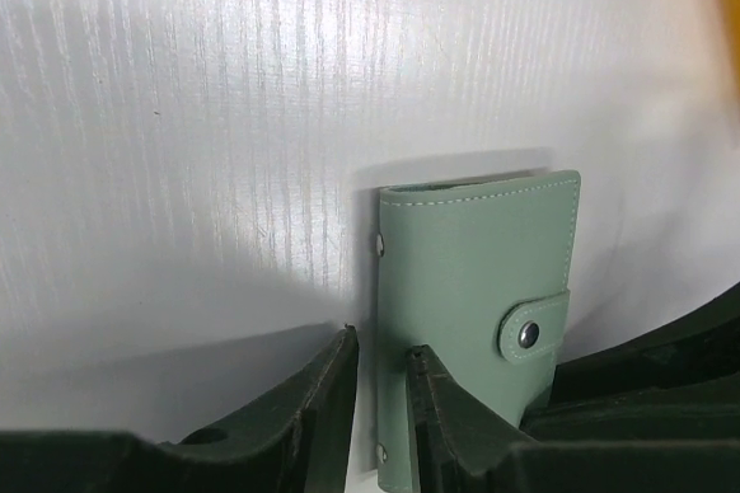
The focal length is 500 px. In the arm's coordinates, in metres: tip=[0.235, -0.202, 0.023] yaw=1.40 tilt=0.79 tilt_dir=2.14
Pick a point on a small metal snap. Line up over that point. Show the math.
Small metal snap: pixel (529, 333)
Going straight down, the gripper lands at: (376, 354)
Error right in the image ≈ 0.053 m
Error up in the image ≈ -0.003 m
Image right, in the arm's axes = (cos(yaw), sin(yaw)) = (cos(1.40), sin(1.40)) = (0.170, 0.985)
Image up, in the arm's axes = (-sin(yaw), cos(yaw)) = (-0.985, 0.170)
Move = error right · image right + error up · image up = 0.053 · (0.170, 0.985) + (-0.003) · (-0.985, 0.170) = (0.012, 0.052) m
New position = tip + move = (0.235, -0.202) + (0.012, 0.052) = (0.247, -0.150) m
Length of the move = √(0.012² + 0.052²) = 0.053 m
Lined up before moving (within 0.02 m)? 0.053 ≥ 0.02, so no
